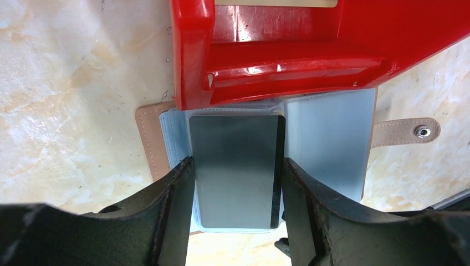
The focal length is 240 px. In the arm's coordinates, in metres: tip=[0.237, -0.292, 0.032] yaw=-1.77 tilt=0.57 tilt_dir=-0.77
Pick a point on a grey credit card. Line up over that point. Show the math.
Grey credit card: pixel (237, 141)
Going straight down, the gripper lands at: (238, 164)
Offset right in the image ≈ -0.003 m
Offset up in the image ≈ 0.019 m
Image right, in the arm's axes = (cos(yaw), sin(yaw)) = (cos(-1.77), sin(-1.77)) = (-0.198, -0.980)
Image up, in the arm's axes = (-sin(yaw), cos(yaw)) = (0.980, -0.198)
Move = offset right × image right + offset up × image up = -0.003 × (-0.198, -0.980) + 0.019 × (0.980, -0.198) = (0.019, -0.001) m
Goal = tip + move = (0.237, -0.292) + (0.019, -0.001) = (0.256, -0.293) m
Length of the move = √(0.019² + (-0.001)²) = 0.019 m
Lined up before moving (within 0.02 m)? 0.019 < 0.02, so yes
